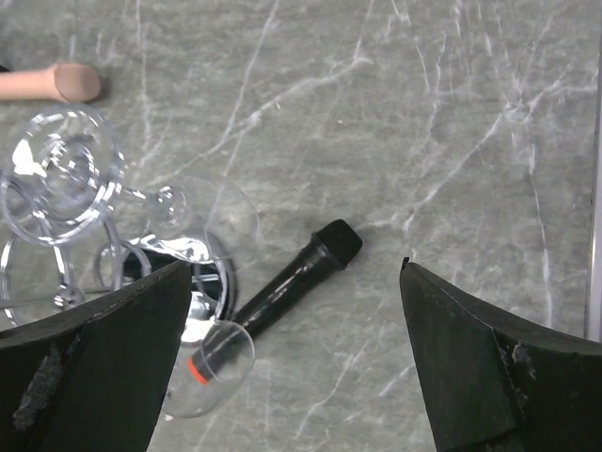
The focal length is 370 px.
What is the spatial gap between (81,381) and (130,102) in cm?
47.3

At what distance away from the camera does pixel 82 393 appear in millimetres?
79

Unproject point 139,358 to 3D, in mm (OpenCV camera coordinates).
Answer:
(-48, 38, 104)

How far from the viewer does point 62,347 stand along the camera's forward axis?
73 millimetres

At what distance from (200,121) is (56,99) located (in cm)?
18.9

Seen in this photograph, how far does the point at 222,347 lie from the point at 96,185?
251 millimetres

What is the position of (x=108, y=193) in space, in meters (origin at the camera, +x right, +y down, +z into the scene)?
(-0.094, -0.014, 0.174)

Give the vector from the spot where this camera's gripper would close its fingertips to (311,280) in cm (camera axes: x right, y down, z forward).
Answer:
(0.9, 3.9, 23.0)

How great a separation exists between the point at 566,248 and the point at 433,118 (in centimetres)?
19.2

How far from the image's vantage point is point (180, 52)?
467 mm

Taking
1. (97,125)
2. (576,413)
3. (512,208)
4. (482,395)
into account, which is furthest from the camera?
(512,208)

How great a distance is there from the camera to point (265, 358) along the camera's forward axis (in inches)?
16.24

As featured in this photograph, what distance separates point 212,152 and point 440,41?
0.292 metres

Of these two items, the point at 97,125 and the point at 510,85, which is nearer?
the point at 97,125

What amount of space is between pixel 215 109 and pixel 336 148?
6.18 inches

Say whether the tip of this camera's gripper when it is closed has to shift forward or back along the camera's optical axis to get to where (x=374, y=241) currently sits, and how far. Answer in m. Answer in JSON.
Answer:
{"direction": "forward", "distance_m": 0.256}

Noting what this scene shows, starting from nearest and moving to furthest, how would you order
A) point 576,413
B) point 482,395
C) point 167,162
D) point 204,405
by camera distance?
1. point 576,413
2. point 482,395
3. point 204,405
4. point 167,162

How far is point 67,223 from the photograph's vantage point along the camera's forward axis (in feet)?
0.588

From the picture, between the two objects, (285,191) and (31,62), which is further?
(31,62)

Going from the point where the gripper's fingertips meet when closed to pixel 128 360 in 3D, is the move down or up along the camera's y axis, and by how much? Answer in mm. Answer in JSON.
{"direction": "down", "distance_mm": 18}

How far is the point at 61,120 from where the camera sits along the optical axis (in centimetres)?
18.1

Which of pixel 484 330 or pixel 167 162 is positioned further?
pixel 167 162

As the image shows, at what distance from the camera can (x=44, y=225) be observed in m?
0.180

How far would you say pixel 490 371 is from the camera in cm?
7.4

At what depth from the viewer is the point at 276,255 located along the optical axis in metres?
0.421

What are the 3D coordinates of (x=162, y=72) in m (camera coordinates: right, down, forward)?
(-0.186, -0.192, 0.469)

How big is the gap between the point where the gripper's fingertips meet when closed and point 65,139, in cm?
13.3
